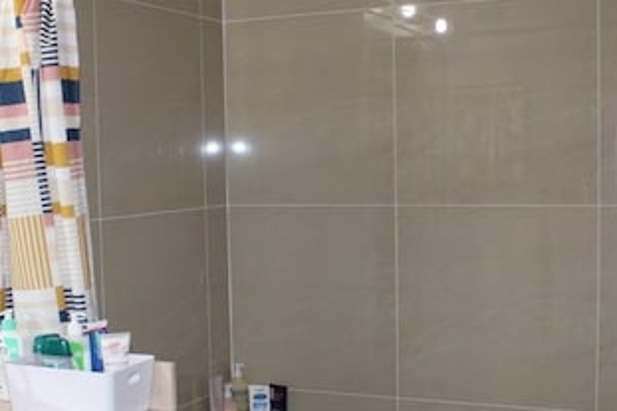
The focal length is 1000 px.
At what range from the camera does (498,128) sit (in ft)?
10.4

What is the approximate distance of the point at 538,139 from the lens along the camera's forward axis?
3.13m

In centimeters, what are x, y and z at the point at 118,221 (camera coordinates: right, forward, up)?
(-56, 289, -5)

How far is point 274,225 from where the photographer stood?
3445mm

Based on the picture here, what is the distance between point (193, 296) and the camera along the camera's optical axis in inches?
129

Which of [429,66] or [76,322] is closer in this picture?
[76,322]

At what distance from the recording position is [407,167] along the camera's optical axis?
327cm

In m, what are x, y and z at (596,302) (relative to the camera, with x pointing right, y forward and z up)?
(0.86, 3.09, -0.29)

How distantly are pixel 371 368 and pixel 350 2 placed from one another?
120 cm

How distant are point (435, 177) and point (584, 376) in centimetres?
76

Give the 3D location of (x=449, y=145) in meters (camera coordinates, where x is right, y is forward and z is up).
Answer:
(0.44, 3.22, 0.18)

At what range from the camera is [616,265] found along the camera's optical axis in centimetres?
307

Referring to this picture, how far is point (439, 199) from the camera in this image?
324 cm

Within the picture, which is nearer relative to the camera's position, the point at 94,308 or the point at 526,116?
the point at 94,308

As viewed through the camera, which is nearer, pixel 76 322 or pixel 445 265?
pixel 76 322

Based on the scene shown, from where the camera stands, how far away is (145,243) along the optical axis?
119 inches

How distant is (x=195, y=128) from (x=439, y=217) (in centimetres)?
85

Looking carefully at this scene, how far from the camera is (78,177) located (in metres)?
2.21

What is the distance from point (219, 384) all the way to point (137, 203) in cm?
73

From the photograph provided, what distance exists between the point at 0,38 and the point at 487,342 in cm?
179

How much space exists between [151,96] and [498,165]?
3.58ft
